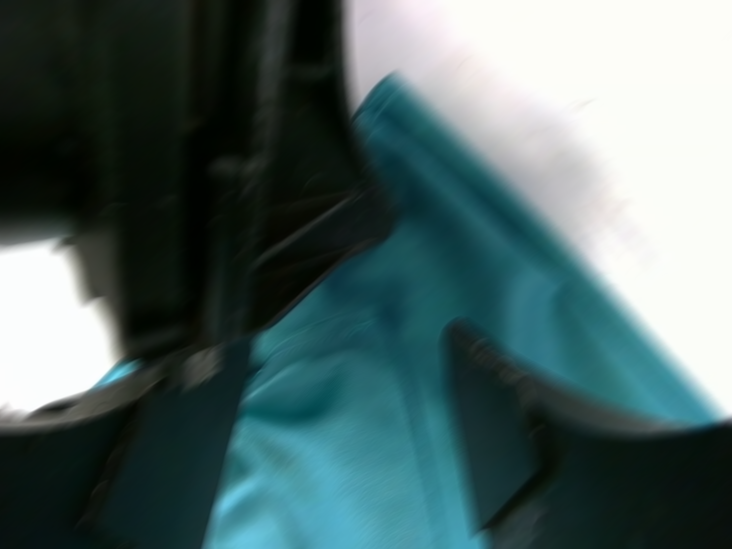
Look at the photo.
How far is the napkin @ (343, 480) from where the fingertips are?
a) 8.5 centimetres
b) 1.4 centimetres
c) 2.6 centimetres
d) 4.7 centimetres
a)
